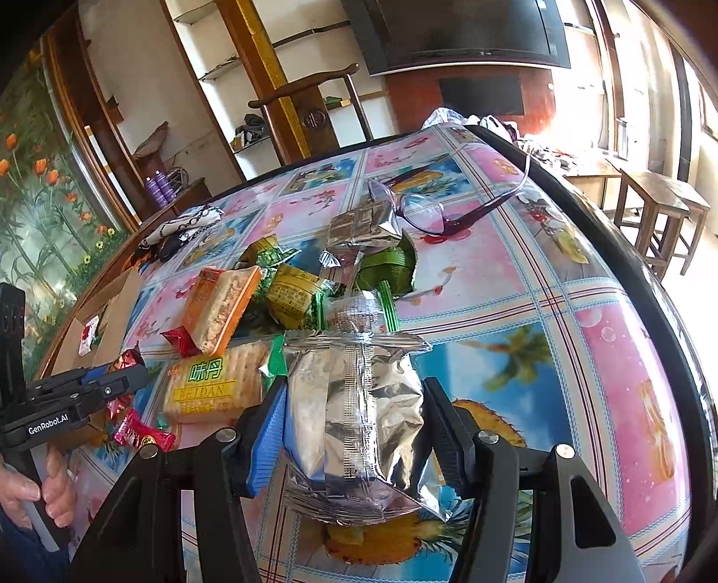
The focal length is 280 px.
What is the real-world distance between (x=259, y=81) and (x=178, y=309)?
4.687 feet

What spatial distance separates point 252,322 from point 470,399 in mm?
171

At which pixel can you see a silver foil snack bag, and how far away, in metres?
(359, 413), 0.090 metres

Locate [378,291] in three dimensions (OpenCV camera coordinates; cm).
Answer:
(1.2, 0.0, 16.7)

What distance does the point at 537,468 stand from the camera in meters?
0.06

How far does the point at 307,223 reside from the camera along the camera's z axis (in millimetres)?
316

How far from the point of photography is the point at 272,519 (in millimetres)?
98

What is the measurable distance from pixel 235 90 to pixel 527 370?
173.9 centimetres

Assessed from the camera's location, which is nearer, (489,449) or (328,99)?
(489,449)

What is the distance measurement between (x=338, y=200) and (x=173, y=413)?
0.980 ft

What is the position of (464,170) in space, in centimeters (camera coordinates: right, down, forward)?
(12.1, -14.0, 28.1)

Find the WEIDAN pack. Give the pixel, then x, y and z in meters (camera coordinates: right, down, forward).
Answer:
(214, 386), at (-0.090, 0.058, 0.148)

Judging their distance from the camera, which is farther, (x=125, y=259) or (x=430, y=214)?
(x=125, y=259)

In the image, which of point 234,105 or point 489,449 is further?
point 234,105

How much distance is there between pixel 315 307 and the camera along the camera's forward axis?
0.566 feet

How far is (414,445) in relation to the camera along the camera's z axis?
0.277 ft

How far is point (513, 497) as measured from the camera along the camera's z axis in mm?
44

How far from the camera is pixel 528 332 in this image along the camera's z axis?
0.13 m

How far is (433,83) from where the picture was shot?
1.15 metres
